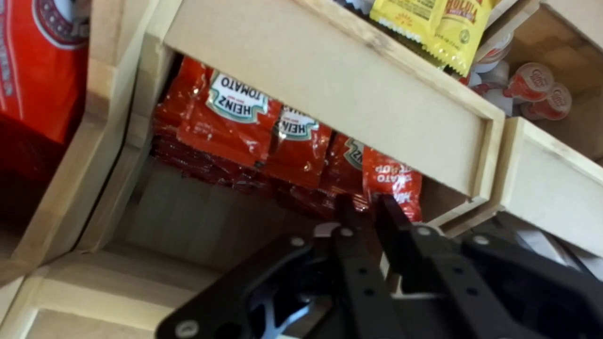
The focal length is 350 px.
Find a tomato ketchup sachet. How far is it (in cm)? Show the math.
Location: (302, 135)
Endpoints: (272, 139), (325, 155)
Span in pixels = sqrt((325 - 272)^2 + (155 - 139)^2) = 55 px
True span ≈ 2.5 cm
Depth = focal length * true span / span in pixels = 350 * 2.5 / 55 = 15.9 cm
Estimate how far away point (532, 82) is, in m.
0.296
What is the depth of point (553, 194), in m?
0.190
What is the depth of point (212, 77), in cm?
12.7
